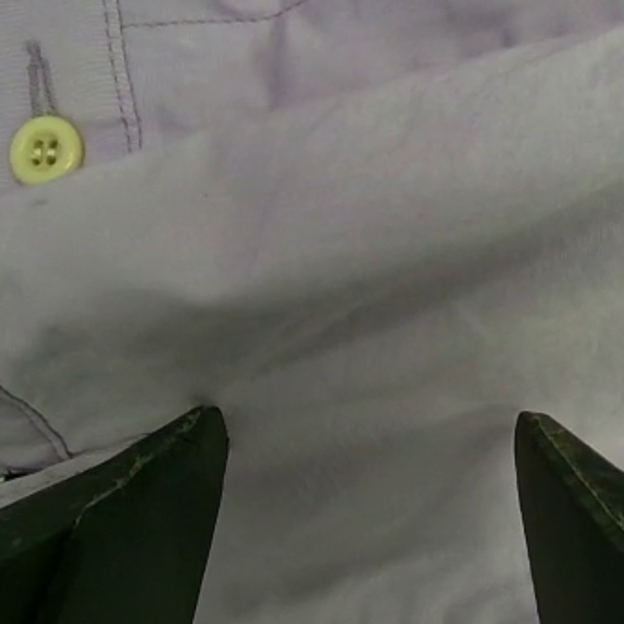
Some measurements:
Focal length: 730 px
(1) One statement says the yellow button @ column 45, row 149 is right of the image centre; another says it is left. Which should be rejected, the second or the first?
(A) the first
(B) the second
Solution: A
(2) Which side of the trousers @ column 554, row 176 do I nudge, right or left, so it ends up closer to the middle of the image?
(A) left
(B) right
Solution: B
